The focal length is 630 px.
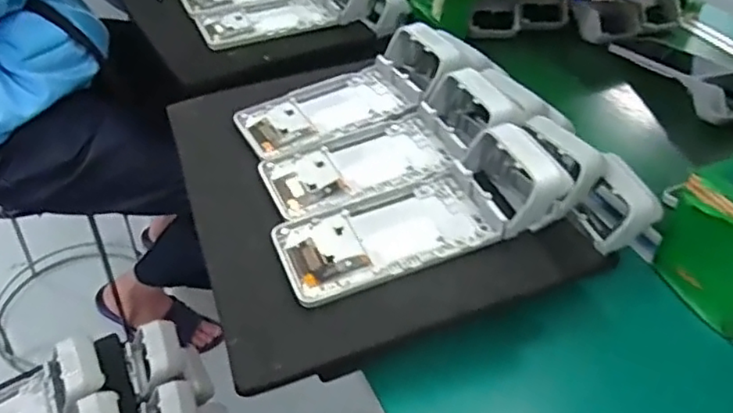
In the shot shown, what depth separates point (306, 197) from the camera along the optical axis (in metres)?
0.52

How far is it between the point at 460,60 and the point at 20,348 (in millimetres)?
1230

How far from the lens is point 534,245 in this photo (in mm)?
489

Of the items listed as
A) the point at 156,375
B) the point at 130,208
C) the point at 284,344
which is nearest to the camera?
the point at 284,344

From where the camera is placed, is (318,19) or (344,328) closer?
(344,328)

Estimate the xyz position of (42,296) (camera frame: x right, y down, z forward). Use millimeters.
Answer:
(-731, 204, 1416)

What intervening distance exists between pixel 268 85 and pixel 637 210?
0.37 m

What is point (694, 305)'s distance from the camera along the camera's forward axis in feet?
1.79

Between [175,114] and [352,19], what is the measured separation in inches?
11.21

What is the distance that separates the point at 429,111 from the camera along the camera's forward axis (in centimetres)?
58.1

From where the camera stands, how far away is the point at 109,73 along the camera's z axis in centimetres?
109.2

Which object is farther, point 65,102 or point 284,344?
point 65,102

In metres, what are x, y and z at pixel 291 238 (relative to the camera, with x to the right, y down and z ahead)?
(-0.058, 0.025, 0.485)

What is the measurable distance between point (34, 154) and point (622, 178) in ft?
2.62

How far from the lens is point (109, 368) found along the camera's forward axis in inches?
28.94

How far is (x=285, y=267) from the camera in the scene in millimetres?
462

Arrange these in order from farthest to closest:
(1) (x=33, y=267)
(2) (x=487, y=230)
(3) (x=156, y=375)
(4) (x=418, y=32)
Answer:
(1) (x=33, y=267) > (3) (x=156, y=375) > (4) (x=418, y=32) > (2) (x=487, y=230)

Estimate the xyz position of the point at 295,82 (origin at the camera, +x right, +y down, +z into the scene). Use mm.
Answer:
(-74, -130, 656)

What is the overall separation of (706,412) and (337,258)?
0.32 metres

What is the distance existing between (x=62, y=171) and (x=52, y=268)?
0.61 m

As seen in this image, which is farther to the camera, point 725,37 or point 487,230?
point 725,37

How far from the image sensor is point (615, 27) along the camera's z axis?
36.51 inches

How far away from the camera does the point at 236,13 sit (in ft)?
2.60
